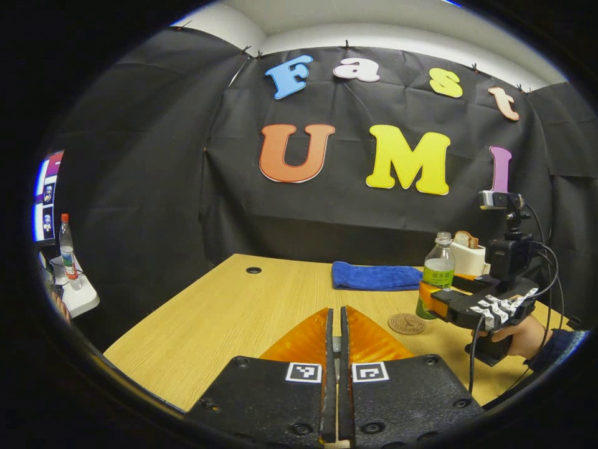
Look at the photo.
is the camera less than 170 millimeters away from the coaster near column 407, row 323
no
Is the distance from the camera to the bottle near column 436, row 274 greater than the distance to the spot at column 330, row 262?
no
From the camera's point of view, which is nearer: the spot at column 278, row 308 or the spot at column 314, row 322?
spot at column 314, row 322
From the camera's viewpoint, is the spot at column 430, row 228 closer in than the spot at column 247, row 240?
yes
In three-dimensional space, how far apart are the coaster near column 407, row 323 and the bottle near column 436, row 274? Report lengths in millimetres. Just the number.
173
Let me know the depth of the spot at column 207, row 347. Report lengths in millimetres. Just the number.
259
